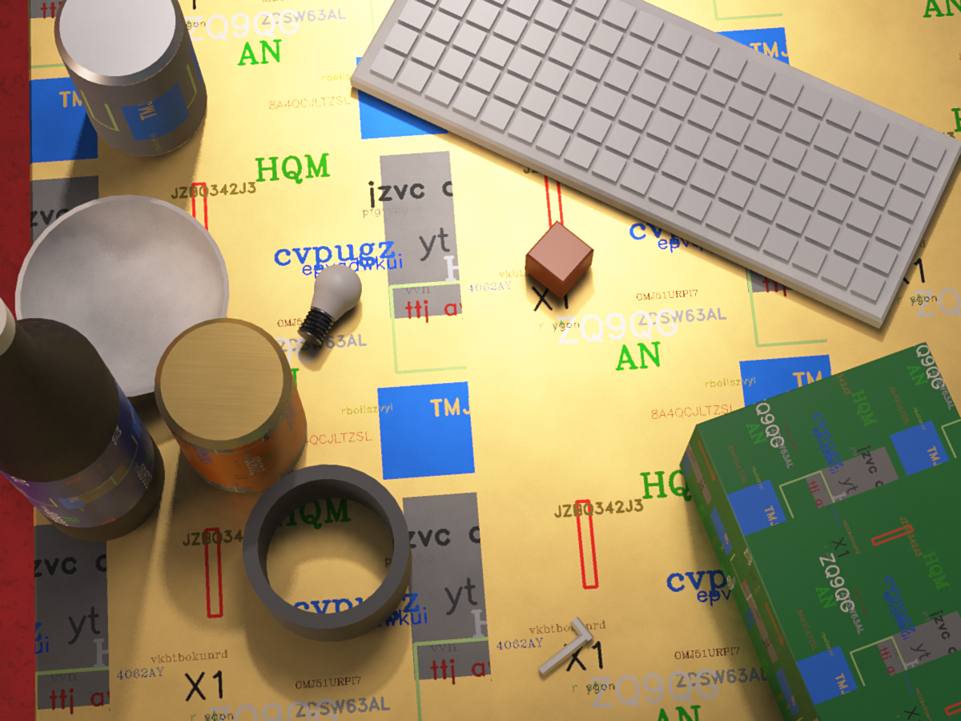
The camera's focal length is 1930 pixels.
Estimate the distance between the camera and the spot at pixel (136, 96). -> 110.9 cm
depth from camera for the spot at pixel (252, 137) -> 119.9 cm
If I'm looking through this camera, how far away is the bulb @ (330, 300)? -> 114.1 cm
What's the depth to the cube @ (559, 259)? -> 114.5 cm
